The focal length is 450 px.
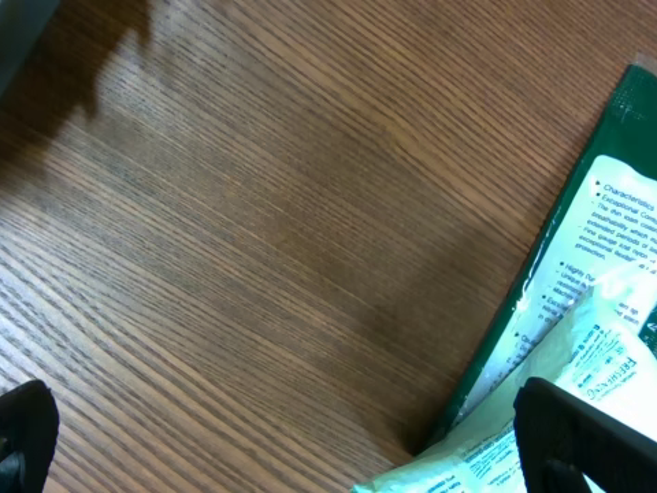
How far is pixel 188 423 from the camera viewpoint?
0.188 metres

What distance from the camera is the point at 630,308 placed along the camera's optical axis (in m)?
0.190

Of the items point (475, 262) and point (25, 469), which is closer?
point (25, 469)

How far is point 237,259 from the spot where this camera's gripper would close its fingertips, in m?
0.097

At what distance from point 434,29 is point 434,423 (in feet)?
0.544

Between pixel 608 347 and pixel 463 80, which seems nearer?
pixel 608 347

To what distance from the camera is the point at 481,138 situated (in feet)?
0.620

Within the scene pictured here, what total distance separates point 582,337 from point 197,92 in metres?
0.170

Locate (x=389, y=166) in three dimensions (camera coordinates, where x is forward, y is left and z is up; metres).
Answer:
(0.186, -0.024, 0.033)

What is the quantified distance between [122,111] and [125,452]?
145 millimetres

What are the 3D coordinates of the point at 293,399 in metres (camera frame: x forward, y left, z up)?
(0.191, 0.015, -0.066)

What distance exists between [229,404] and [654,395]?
15.7cm

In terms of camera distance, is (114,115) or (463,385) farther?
(463,385)

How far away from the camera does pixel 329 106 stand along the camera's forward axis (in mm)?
181

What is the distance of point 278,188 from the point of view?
0.596 feet

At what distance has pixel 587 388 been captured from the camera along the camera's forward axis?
160mm

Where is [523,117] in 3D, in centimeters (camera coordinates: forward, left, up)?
(19.0, -8.0, 5.3)

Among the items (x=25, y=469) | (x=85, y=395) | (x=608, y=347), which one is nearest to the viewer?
(x=25, y=469)

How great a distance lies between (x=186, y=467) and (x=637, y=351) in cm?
18.1

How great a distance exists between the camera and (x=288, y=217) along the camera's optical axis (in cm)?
18.3

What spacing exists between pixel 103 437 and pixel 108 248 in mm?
83

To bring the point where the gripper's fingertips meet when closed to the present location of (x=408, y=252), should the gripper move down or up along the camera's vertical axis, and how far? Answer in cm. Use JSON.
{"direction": "up", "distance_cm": 3.1}

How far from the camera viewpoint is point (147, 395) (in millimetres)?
184

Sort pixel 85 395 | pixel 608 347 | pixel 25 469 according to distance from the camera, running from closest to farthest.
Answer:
1. pixel 25 469
2. pixel 608 347
3. pixel 85 395

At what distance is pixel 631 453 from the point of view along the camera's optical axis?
6.8 cm

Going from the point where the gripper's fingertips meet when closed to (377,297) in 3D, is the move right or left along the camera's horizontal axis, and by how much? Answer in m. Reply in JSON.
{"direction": "right", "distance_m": 0.030}

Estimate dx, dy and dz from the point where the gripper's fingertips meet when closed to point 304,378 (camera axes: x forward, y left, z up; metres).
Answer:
(0.096, 0.001, -0.023)
